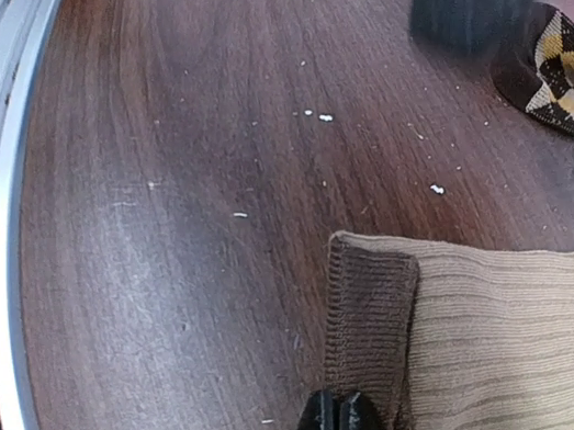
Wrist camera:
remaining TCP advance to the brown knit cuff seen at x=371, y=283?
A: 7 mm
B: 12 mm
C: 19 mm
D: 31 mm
D
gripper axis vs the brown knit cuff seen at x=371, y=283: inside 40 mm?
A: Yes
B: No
A
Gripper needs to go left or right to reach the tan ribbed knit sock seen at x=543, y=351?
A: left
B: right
B
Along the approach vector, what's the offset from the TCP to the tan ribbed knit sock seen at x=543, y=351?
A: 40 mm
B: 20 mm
B
